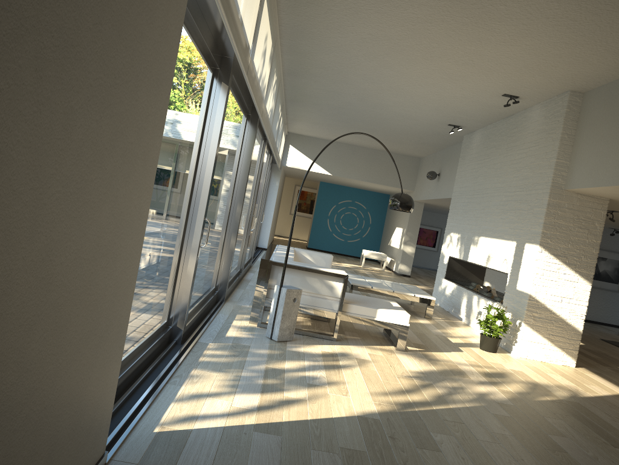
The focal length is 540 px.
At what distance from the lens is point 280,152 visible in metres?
12.2

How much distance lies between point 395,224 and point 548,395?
10.9 metres

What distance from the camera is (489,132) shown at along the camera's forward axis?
27.4ft

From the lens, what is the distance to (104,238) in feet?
5.57

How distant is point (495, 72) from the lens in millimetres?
5869

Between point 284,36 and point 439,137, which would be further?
point 439,137

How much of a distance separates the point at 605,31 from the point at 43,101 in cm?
455

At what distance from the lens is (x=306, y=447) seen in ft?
8.90

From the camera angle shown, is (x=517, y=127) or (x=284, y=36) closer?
(x=284, y=36)

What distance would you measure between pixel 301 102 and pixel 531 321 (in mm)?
5450

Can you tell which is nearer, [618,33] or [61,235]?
[61,235]

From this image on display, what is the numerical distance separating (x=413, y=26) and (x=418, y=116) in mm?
3905

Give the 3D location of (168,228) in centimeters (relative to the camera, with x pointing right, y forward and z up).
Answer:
(-94, 355, -2)

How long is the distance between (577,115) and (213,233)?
4.22 meters

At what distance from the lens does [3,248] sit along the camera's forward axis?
1.10 m

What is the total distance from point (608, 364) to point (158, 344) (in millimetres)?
5703

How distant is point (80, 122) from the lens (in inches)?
53.4

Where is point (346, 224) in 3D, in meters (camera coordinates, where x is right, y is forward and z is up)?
(1.17, 17.15, 0.02)

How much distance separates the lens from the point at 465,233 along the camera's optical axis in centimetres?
864

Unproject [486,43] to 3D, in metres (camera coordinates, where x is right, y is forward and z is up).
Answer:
(1.68, 5.09, 1.72)

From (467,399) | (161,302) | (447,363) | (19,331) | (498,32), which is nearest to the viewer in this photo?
(19,331)

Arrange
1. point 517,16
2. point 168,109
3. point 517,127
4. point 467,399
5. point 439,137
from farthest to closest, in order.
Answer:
point 439,137 → point 517,127 → point 517,16 → point 467,399 → point 168,109

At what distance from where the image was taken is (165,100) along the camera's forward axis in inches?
82.1
